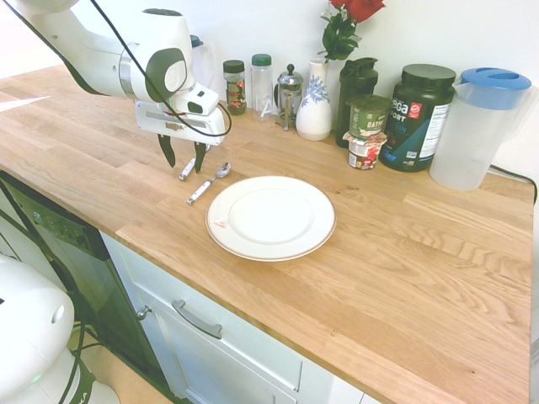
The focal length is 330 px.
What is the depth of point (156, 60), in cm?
52.5
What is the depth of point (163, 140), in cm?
76.3
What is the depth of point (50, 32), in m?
0.460
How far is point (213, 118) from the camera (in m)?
0.679
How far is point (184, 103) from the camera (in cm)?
65.0
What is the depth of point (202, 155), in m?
0.770
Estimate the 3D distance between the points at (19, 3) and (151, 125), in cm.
36.7
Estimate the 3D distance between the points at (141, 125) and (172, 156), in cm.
9.9
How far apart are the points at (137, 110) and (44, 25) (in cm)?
27.9
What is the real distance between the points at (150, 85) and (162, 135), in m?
0.231
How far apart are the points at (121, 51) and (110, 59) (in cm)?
2.1
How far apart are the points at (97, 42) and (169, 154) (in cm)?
29.2
